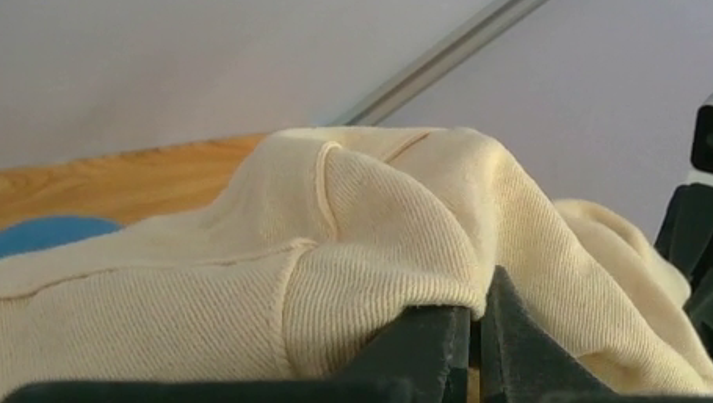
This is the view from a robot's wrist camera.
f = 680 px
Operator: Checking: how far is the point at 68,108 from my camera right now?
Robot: About 49.5 cm
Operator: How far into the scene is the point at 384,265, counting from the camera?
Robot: About 11.4 cm
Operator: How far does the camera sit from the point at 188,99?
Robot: About 58.5 cm
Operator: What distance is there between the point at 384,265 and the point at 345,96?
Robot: About 70.8 cm
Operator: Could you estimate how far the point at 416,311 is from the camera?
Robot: About 10.7 cm
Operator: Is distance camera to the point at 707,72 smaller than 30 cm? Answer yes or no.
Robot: No
